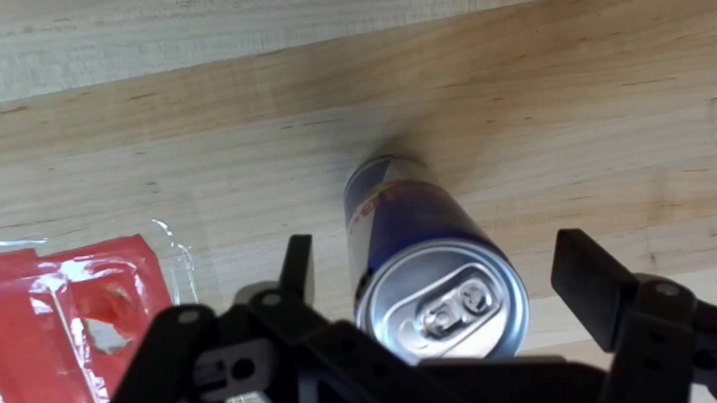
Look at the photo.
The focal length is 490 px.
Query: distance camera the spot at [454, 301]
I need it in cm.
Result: I'd say 14 cm.
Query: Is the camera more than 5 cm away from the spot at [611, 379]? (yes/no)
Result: Yes.
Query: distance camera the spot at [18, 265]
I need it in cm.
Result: About 26 cm from the camera.
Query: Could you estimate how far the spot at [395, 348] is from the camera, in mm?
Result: Roughly 145 mm from the viewpoint.
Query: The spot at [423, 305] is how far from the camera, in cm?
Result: Roughly 14 cm.
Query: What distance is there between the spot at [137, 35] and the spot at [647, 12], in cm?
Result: They're about 25 cm apart.
